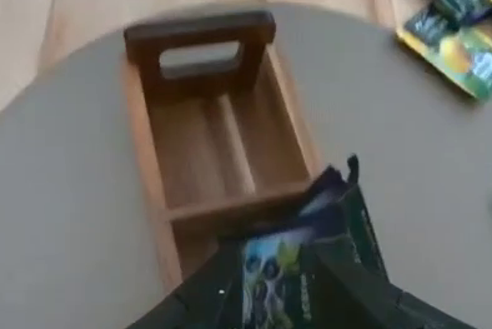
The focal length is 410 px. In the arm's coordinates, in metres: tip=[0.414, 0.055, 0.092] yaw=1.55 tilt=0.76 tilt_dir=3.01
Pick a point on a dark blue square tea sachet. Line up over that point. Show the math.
Dark blue square tea sachet: at (274, 290)
Spot straight below the gripper: (257, 285)
Error right in the image ≈ 0.005 m
Error up in the image ≈ -0.002 m
Image right, in the arm's axes = (cos(yaw), sin(yaw)) = (cos(1.55), sin(1.55)) = (0.021, 1.000)
Image up, in the arm's axes = (-sin(yaw), cos(yaw)) = (-1.000, 0.021)
Move = error right × image right + error up × image up = 0.005 × (0.021, 1.000) + (-0.002) × (-1.000, 0.021) = (0.002, 0.005) m
Target = tip + move = (0.414, 0.055) + (0.002, 0.005) = (0.416, 0.060) m
Distance to move = √(0.002² + 0.005²) = 0.005 m
Lined up already (within 0.02 m)? 0.005 < 0.02, so yes
